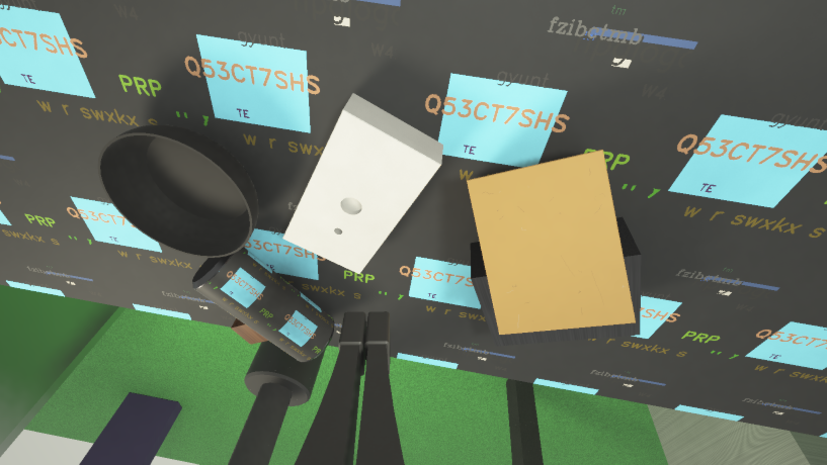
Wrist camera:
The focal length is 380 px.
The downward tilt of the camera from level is 48°.
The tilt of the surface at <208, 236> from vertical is 27°.
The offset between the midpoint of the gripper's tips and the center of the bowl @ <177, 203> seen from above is 18.1 centimetres.
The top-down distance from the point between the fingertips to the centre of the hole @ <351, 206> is 7.1 centimetres.
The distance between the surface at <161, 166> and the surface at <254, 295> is 12.8 centimetres.
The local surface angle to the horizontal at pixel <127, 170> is 62°.
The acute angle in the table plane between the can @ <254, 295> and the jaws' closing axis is 52°.
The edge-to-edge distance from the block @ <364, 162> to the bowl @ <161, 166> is 2.2 centimetres.
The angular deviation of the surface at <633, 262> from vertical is 90°.
